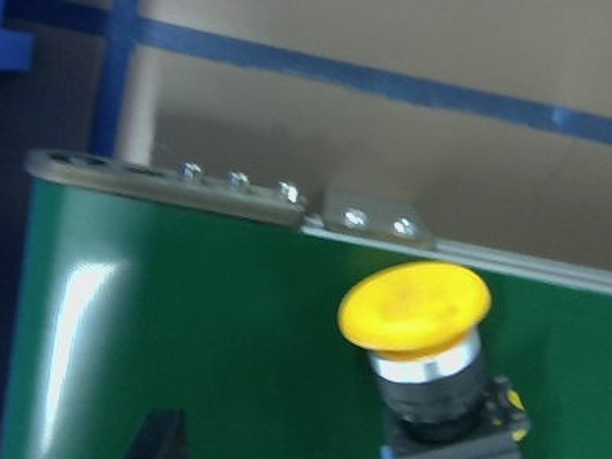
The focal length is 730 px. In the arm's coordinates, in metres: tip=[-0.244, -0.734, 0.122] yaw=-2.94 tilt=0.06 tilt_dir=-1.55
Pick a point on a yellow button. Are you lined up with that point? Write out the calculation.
Yellow button: pixel (414, 309)
Where the gripper would land: (388, 363)
Offset right in the picture: about 0.007 m
Offset up in the picture: about 0.015 m
Picture right, in the arm's axes = (cos(yaw), sin(yaw)) = (cos(-2.94), sin(-2.94)) = (-0.980, -0.200)
Picture up, in the arm's axes = (-sin(yaw), cos(yaw)) = (0.200, -0.980)
Move = offset right * picture right + offset up * picture up = 0.007 * (-0.980, -0.200) + 0.015 * (0.200, -0.980) = (-0.004, -0.016) m
New position = tip + move = (-0.244, -0.734) + (-0.004, -0.016) = (-0.248, -0.750) m
Length of the move = sqrt((-0.004)^2 + (-0.016)^2) = 0.016 m
Lined up (within 0.02 m)? 0.016 < 0.02, so yes
